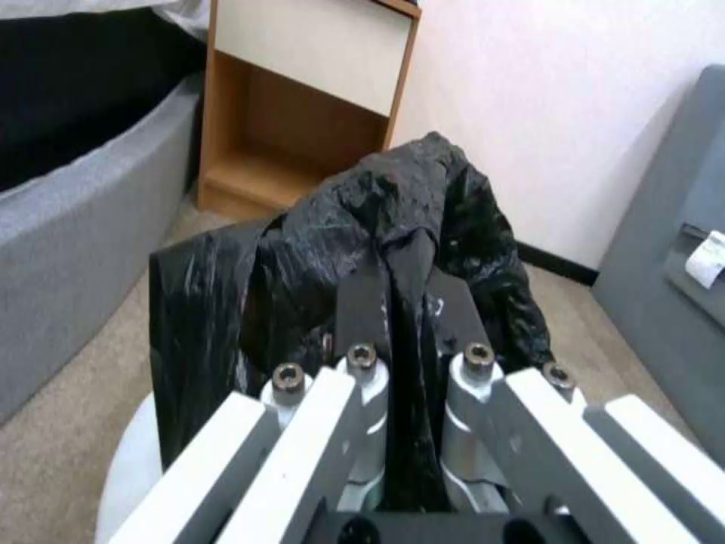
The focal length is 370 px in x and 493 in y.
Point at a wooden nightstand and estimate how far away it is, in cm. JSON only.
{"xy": [306, 74], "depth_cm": 75.7}
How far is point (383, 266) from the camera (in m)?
0.131
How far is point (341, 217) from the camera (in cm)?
14.8
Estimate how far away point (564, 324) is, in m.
1.042
